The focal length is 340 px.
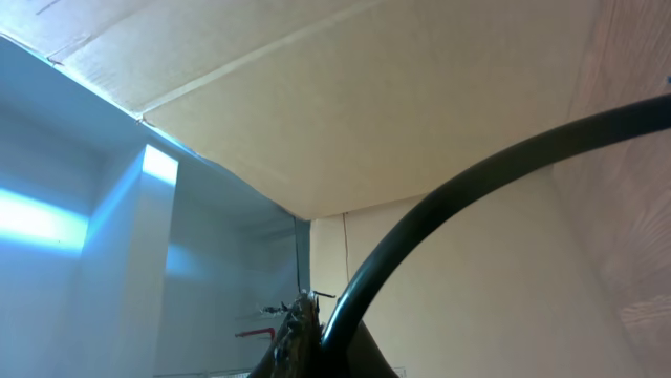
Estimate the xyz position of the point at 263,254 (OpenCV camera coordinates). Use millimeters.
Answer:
(-783, 765, 3867)

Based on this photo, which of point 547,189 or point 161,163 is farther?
point 161,163

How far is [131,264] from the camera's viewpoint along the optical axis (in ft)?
6.603

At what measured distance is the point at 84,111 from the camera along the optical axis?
1987 mm

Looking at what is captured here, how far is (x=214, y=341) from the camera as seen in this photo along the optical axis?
2.974 metres

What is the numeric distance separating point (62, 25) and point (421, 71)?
1.729ft

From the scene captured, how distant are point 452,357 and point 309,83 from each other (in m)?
0.782

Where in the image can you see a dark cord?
(451, 189)

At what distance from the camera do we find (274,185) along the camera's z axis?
2.869ft

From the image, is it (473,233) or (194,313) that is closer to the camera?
(473,233)

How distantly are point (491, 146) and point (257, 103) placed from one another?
0.539 metres

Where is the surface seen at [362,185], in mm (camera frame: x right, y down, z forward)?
(79, -5, 912)

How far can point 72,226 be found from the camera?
2061 millimetres

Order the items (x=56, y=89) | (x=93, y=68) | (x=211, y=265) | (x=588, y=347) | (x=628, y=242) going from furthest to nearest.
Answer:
(x=211, y=265), (x=56, y=89), (x=588, y=347), (x=628, y=242), (x=93, y=68)

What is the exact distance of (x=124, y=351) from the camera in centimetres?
186.5

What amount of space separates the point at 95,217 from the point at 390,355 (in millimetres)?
2139

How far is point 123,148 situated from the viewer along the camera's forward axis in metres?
2.327

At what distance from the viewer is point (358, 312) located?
75mm
